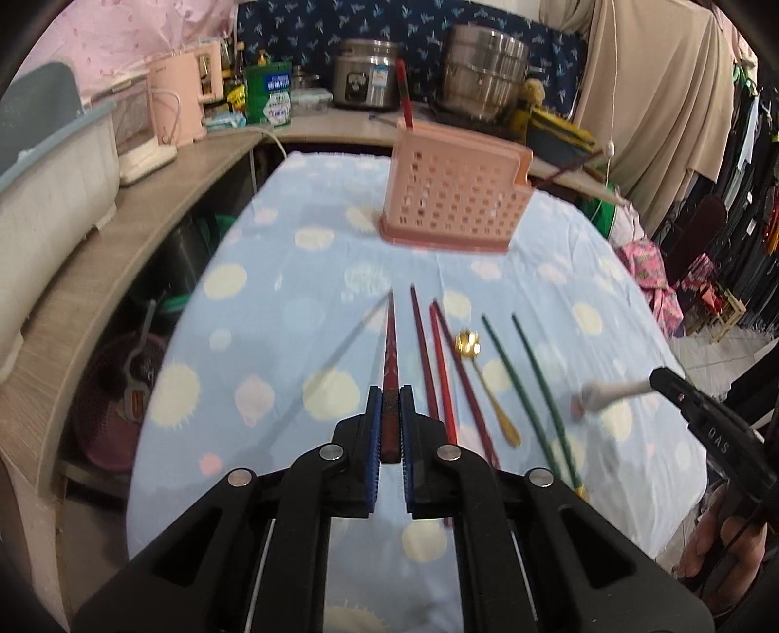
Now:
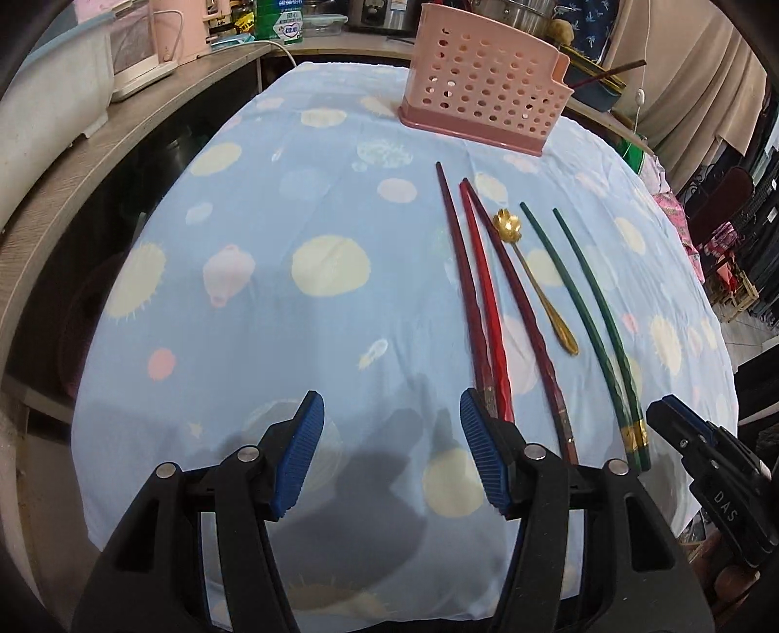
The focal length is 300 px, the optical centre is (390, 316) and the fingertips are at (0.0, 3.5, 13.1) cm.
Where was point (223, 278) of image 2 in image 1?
[251, 403]
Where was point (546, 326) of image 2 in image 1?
[495, 428]
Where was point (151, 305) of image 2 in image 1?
[193, 419]
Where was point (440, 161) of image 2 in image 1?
[414, 284]
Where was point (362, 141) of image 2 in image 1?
[348, 266]
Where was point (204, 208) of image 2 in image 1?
[224, 336]
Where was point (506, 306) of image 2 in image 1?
[462, 416]
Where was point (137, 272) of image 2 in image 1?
[175, 388]
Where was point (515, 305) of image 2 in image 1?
[470, 414]
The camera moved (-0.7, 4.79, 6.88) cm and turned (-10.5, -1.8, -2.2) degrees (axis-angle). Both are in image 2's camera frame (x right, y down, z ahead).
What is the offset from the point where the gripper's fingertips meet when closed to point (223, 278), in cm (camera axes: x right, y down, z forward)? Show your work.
Same point in image 1: (251, 403)
Lens distortion: too large to triangulate
Estimated depth ≈ 16.0 cm
Right of the camera ≈ -10.1 cm
Down from the camera ≈ -2.3 cm
Offset = (right, down, depth) - fingertips = (-10.1, -2.3, 16.0) - (0.0, 3.5, 13.1) = (-10.1, -5.8, 2.9) cm
Between the fingers? no
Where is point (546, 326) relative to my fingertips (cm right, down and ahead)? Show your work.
Same point in image 1: (495, 428)
Lens distortion: too large to triangulate
Estimated depth ≈ 17.7 cm
Right of the camera ≈ 10.2 cm
Down from the camera ≈ 0.7 cm
Offset = (right, down, depth) - fingertips = (10.2, 0.7, 17.7) - (0.0, 3.5, 13.1) = (10.2, -2.8, 4.6) cm
Between the fingers? no
